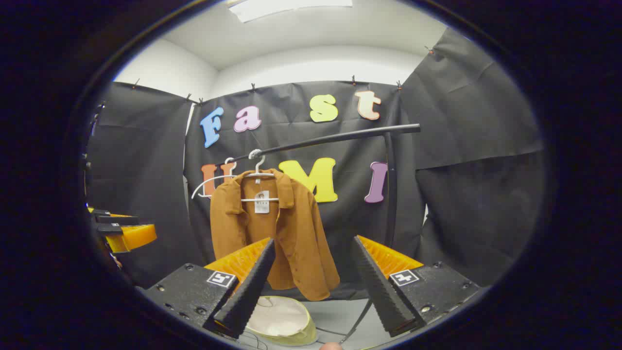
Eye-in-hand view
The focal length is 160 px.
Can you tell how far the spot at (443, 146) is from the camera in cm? Its depth is about 69.4cm.
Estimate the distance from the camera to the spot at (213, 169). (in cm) 95.1cm, roughly.
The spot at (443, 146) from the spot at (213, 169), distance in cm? Close to 156.0cm.
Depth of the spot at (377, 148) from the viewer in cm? That's 101.0cm.
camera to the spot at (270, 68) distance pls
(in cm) Somewhere near 112.4cm.
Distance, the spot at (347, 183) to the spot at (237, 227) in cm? ~71.5cm
